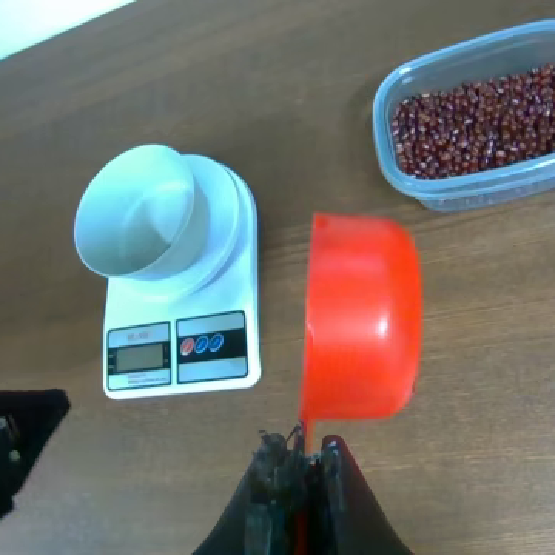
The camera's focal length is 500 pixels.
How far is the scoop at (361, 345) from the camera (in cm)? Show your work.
Real size ≈ 4.1 cm
Opposite edges: (358, 418), (368, 217)
Size in the image = √((368 − 358)² + (418 − 217)²) = 201 px
Depth = focal length × real size / size in the image = 500 × 4.1 / 201 = 10.2 cm
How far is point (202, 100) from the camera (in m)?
0.55
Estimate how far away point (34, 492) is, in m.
0.46
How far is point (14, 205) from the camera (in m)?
0.60
